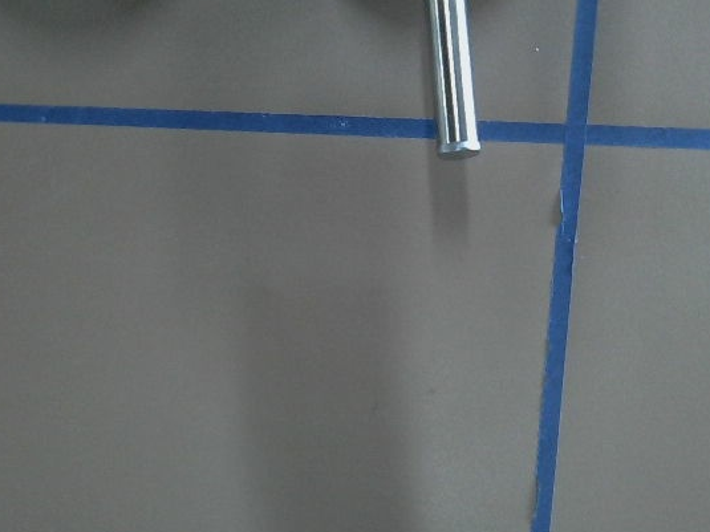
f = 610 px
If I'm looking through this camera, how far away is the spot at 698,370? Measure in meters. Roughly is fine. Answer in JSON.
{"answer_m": 0.31}

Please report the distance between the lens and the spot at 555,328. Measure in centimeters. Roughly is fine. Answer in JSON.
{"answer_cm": 32}

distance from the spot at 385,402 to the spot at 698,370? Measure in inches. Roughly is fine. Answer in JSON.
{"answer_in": 6}

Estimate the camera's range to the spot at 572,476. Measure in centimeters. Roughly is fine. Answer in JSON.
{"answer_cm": 32}

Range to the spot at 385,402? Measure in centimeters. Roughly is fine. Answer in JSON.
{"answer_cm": 33}

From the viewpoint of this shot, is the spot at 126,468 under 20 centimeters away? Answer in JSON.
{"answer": false}

